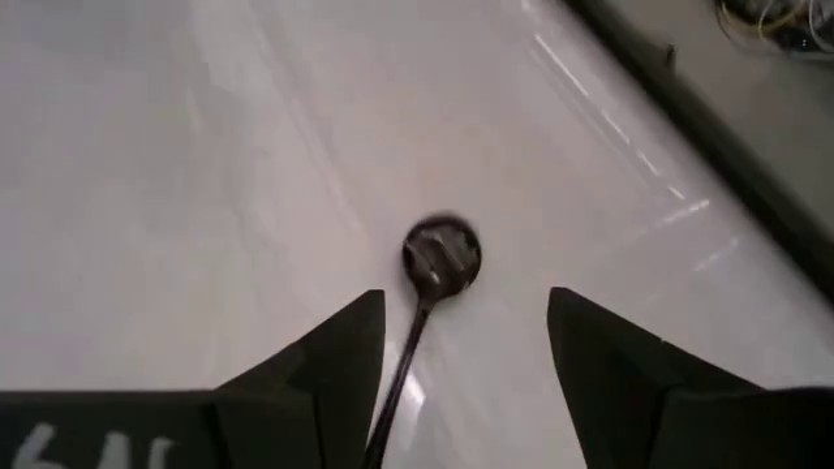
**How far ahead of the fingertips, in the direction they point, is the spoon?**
About 109 mm along the axis.

